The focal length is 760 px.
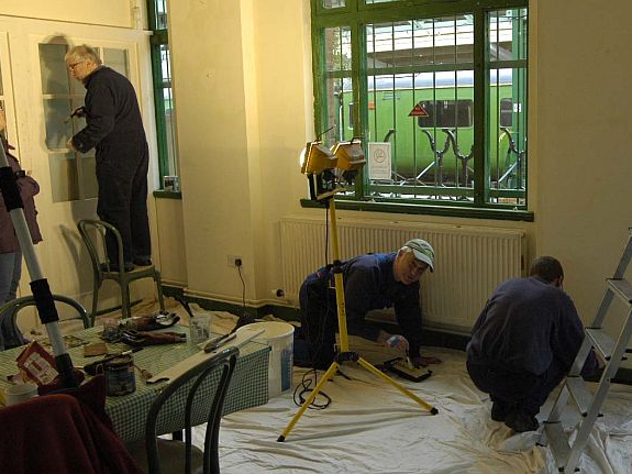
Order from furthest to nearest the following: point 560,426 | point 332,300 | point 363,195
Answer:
point 363,195 > point 332,300 > point 560,426

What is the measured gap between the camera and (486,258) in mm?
4494

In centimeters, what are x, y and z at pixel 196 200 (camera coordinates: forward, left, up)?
(577, 91, 27)

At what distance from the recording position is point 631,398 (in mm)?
3901

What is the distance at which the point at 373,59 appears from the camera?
503 cm

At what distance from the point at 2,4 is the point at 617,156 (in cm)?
403

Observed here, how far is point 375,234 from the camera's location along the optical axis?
4.93 m

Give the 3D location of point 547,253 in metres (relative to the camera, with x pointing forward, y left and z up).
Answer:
(4.18, -1.27, -0.09)

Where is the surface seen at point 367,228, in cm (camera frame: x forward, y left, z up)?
(495, -34, 6)

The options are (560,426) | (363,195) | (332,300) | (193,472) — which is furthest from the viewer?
(363,195)

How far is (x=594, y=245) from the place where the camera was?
13.2ft

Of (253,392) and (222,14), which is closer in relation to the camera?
(253,392)

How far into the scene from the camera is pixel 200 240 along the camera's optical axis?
5814 mm

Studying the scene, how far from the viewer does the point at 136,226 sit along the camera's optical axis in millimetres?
5554

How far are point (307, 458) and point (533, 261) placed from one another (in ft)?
5.39

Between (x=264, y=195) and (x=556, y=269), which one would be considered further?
(x=264, y=195)

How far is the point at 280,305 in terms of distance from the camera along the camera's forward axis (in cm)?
558

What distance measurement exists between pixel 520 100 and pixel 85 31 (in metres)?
3.24

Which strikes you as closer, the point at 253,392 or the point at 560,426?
the point at 253,392

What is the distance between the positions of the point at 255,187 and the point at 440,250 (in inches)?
59.4

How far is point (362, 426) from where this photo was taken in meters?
3.79

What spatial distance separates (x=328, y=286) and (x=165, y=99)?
2.70 metres

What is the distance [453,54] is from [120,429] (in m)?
3.22
